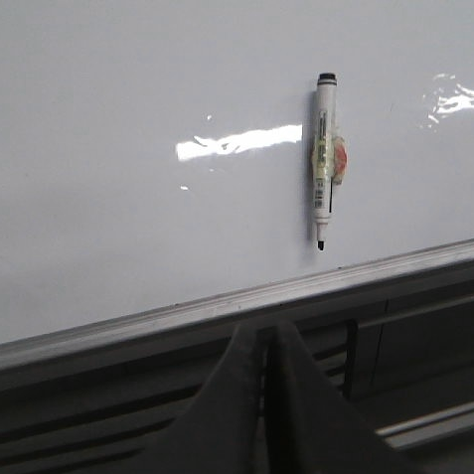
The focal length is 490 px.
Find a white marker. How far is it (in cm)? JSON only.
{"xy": [322, 159], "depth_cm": 37.1}
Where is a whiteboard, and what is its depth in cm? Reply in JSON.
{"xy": [128, 171], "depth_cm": 36.4}
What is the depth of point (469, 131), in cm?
42.1
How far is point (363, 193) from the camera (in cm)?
40.6
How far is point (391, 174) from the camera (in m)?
0.410
